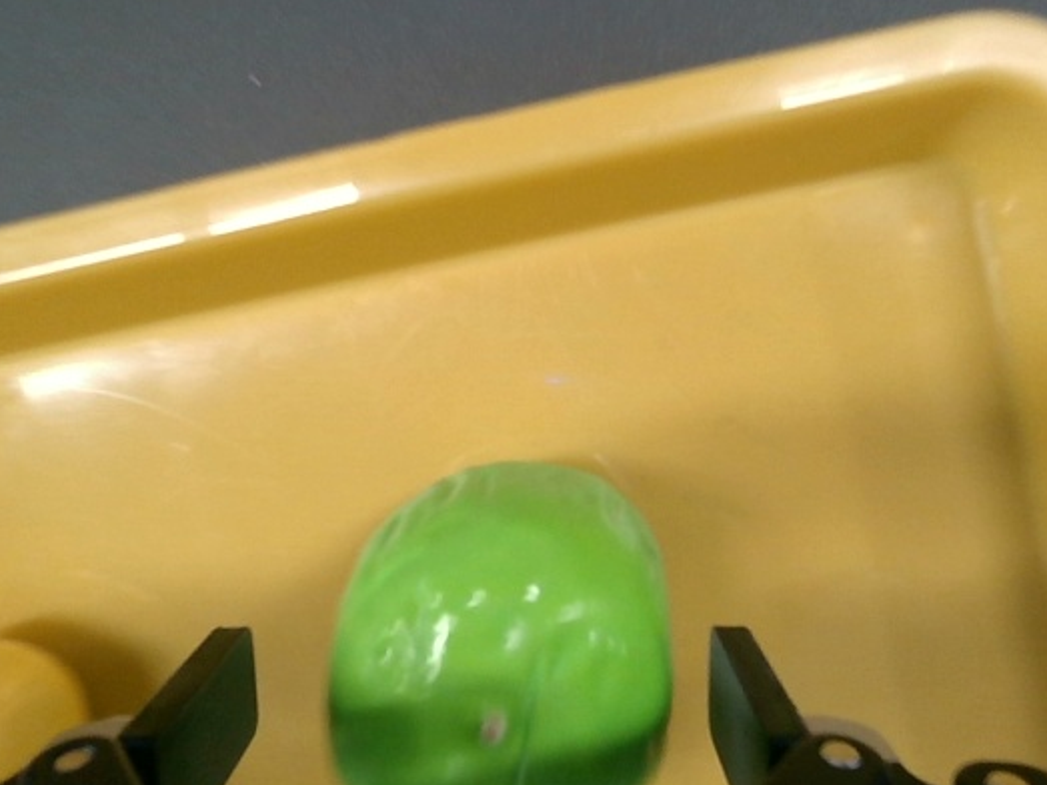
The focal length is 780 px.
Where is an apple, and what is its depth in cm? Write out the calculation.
Pixel: (503, 679)
Opposite edges: (331, 660), (671, 660)
Size in pixels = 671 - 331 = 340 px
Actual size: about 5.9 cm
Distance = focal length * actual size / size in pixels = 780 * 5.9 / 340 = 13.5 cm
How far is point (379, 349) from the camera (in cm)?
19.7
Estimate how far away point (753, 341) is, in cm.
19.1
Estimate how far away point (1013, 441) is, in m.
0.187
